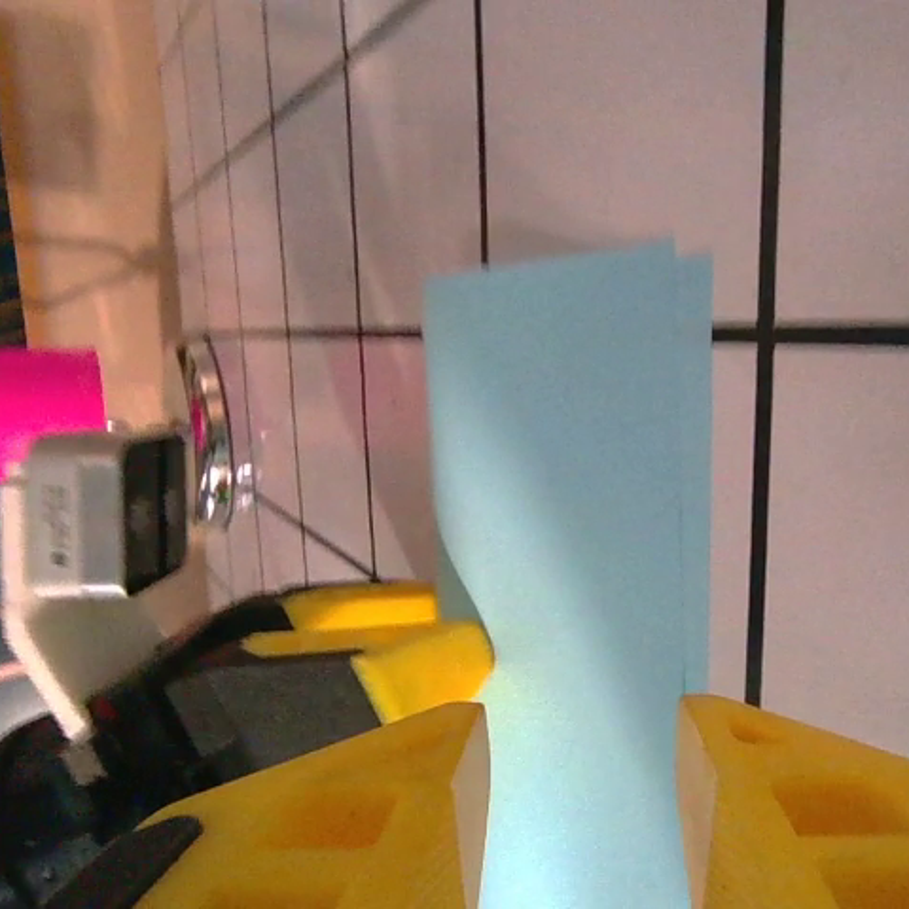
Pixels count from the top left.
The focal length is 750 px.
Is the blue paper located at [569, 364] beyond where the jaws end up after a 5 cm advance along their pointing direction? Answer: yes
